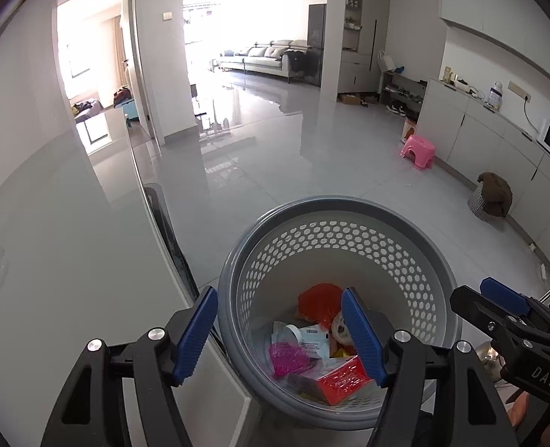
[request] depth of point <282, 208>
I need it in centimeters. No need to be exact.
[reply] 27 cm
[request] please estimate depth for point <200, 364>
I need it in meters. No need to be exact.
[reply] 0.14 m
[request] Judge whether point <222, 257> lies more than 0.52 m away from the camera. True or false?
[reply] true
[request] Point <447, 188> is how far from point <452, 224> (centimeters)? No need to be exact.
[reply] 51 cm
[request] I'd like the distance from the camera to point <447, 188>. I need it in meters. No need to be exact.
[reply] 1.58 m
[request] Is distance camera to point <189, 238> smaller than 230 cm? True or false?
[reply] true
